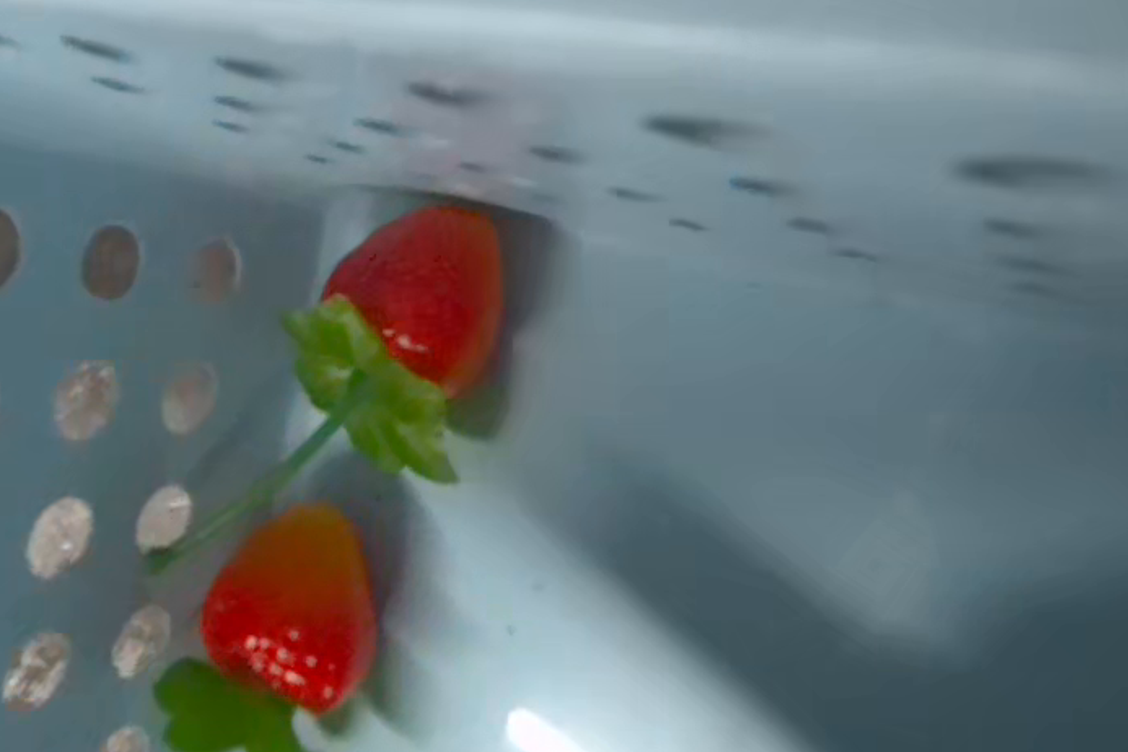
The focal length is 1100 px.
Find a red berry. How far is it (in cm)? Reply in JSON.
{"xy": [290, 630], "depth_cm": 13.4}
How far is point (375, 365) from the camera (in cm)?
12.7
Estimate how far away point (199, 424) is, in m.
0.141
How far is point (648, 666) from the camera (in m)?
0.127
